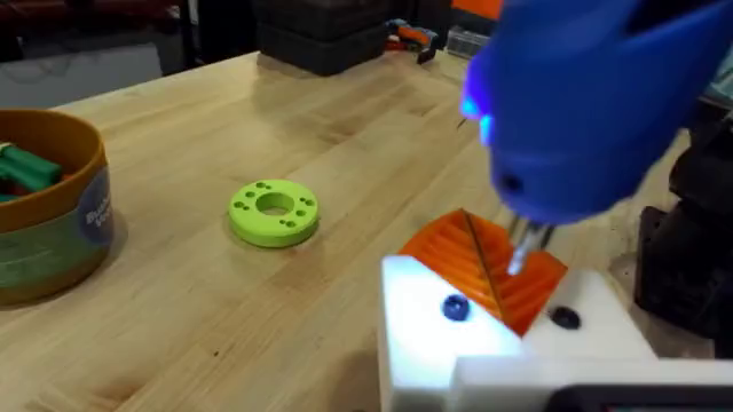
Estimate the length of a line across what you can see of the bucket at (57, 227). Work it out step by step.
True span ≈ 14.6 cm
Edges: (56, 112), (56, 292)
Span in pixels = 292 - 112 = 180 px
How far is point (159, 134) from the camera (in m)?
0.53
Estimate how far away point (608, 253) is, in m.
0.47
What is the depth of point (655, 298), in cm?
39.8
